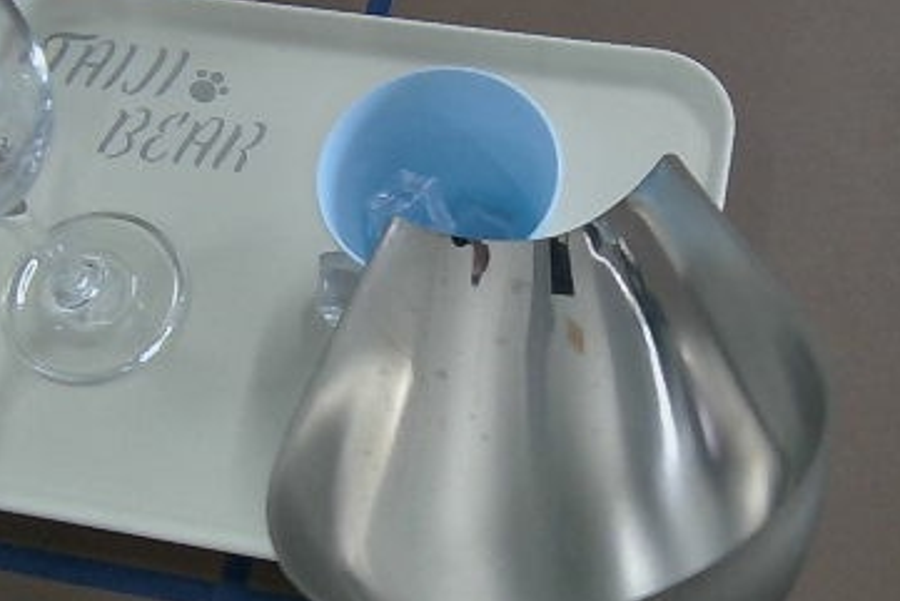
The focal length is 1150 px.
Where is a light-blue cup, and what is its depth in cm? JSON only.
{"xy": [447, 148], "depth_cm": 39.1}
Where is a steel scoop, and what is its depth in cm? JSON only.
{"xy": [547, 497], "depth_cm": 15.6}
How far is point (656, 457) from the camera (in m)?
0.160
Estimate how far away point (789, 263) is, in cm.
43.2
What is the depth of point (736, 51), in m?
0.466
